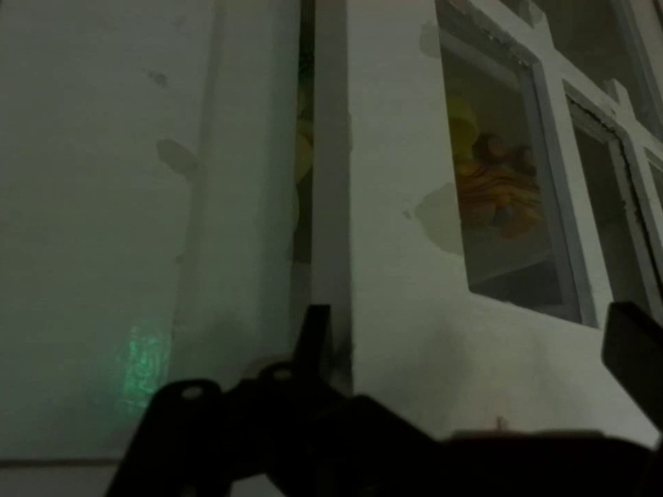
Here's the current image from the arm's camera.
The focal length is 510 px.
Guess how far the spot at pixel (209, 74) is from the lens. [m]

0.188 m

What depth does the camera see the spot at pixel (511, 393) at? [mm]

183 mm

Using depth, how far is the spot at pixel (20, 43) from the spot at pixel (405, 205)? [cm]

12.8 cm

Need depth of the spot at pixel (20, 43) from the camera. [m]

0.154 m

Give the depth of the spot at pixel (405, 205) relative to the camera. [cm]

18.7 cm

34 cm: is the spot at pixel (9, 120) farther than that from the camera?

nope

